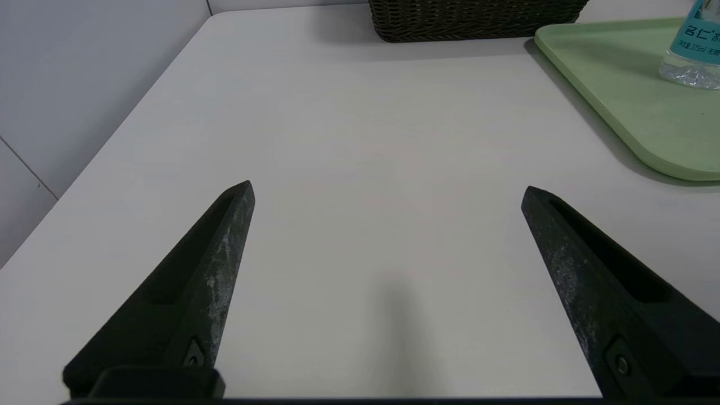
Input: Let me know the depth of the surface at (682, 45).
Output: It's about 321 millimeters away.
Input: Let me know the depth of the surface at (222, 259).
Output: It's about 91 millimeters away.
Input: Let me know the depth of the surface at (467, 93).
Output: It's about 342 millimeters away.
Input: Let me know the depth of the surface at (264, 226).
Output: It's about 236 millimeters away.
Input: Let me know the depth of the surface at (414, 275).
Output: It's about 203 millimeters away.
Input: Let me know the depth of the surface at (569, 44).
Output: It's about 402 millimeters away.
